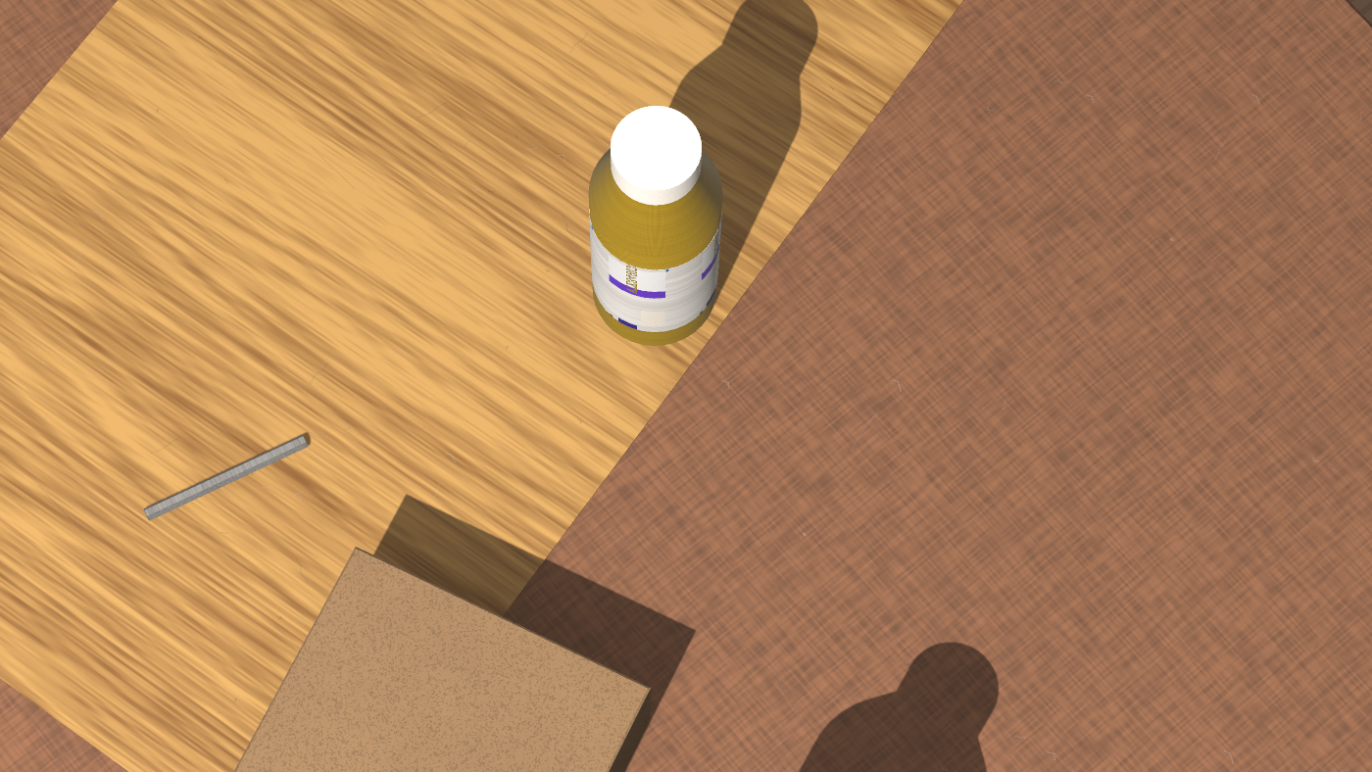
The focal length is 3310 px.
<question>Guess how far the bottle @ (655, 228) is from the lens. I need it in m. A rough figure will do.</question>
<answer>1.10</answer>
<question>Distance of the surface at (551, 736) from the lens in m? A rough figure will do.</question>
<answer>1.10</answer>
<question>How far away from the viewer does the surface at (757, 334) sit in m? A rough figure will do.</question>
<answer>1.20</answer>
